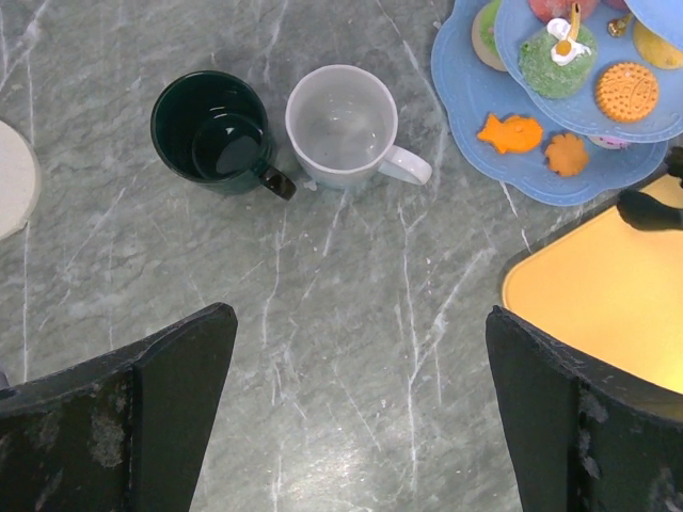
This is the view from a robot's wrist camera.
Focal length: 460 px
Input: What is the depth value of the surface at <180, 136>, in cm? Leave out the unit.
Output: 40.6
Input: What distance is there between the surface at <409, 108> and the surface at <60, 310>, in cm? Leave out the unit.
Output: 38.2
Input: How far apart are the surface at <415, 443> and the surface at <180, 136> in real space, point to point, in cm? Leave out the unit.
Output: 35.7
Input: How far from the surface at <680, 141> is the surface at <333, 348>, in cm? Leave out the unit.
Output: 42.2
